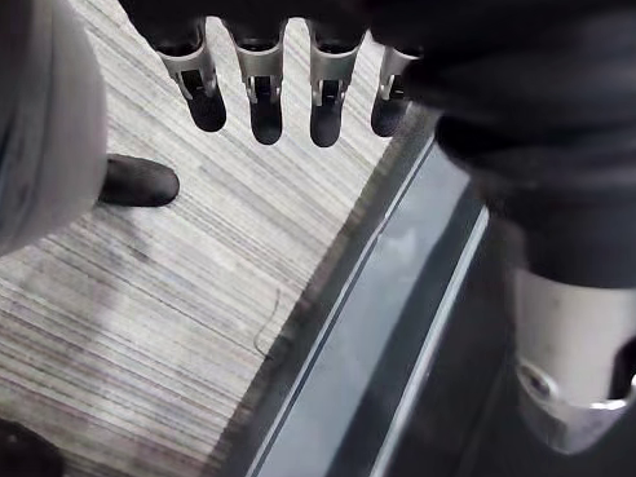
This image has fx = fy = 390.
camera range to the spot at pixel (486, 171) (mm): 70
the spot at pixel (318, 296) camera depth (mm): 647
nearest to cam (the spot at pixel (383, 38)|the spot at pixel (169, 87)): spot at pixel (383, 38)
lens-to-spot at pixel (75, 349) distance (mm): 507
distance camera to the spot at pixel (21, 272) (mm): 482
